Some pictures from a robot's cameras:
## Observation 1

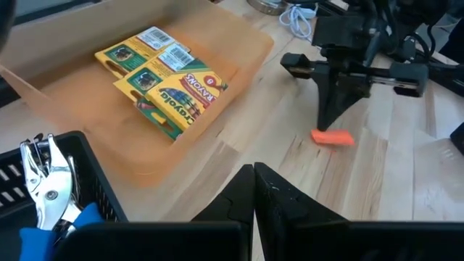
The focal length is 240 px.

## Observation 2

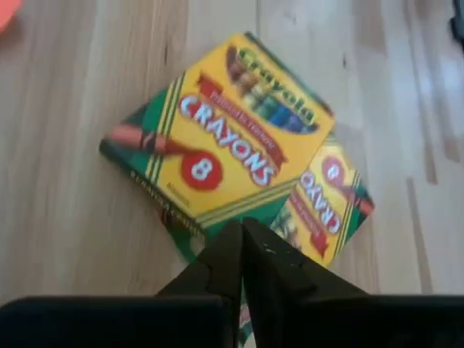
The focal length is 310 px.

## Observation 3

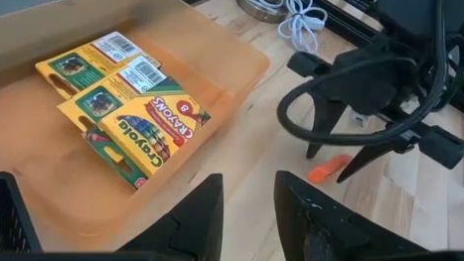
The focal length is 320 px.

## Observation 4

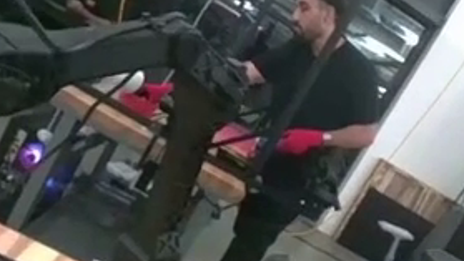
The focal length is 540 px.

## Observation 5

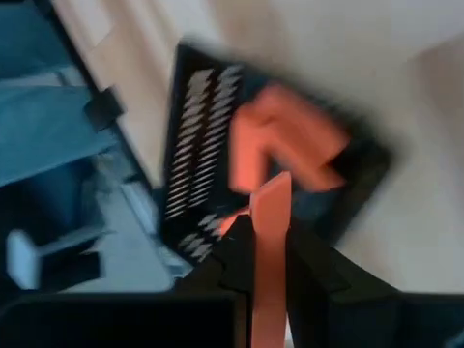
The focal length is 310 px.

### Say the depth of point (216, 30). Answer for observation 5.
About 198mm from the camera.

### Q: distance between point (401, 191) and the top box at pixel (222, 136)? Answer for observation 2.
About 156mm apart.

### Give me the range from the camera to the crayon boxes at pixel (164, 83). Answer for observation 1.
It's roughly 275mm from the lens.

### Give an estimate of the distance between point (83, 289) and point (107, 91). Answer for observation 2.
Somewhere around 79mm.

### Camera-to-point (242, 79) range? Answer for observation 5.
198mm.

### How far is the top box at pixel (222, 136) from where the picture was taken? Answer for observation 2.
Close to 139mm.

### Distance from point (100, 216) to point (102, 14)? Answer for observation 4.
Around 2362mm.

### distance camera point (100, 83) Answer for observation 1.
Approximately 285mm.

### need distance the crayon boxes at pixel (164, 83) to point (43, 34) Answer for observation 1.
They're about 125mm apart.

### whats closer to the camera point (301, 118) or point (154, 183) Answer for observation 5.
Point (301, 118) is nearer.

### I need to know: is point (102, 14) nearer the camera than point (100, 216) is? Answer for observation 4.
no

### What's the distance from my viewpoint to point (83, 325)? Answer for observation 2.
The depth is 34mm.

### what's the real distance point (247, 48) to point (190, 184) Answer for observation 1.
I get 216mm.

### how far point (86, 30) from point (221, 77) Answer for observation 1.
Just about 177mm.

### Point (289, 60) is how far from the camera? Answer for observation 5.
Looks like 181mm.

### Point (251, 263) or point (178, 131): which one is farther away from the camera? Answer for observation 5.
It's point (178, 131).

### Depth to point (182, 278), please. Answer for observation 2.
Roughly 64mm from the viewpoint.

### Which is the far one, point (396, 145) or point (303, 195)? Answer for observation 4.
That would be point (396, 145).

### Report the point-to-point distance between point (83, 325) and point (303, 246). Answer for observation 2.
Close to 134mm.

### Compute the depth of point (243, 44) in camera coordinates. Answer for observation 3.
It's about 352mm away.

